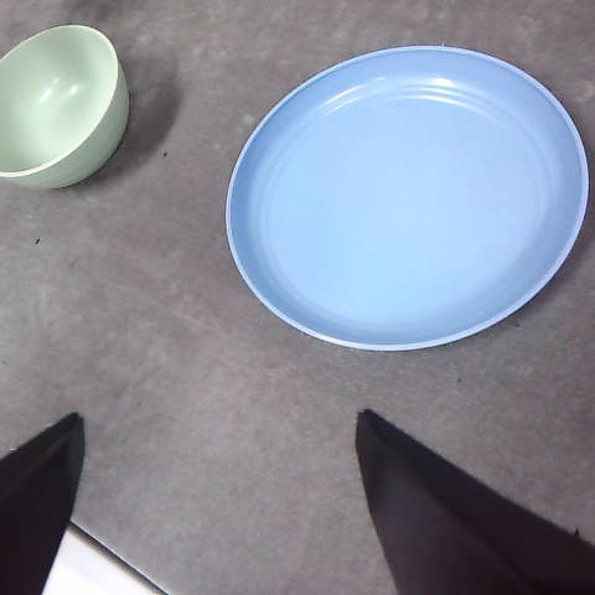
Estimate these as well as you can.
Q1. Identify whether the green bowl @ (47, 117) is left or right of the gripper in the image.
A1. left

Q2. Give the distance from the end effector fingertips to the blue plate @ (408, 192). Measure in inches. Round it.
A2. 11 in

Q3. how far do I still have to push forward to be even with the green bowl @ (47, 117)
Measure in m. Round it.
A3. 0.41 m

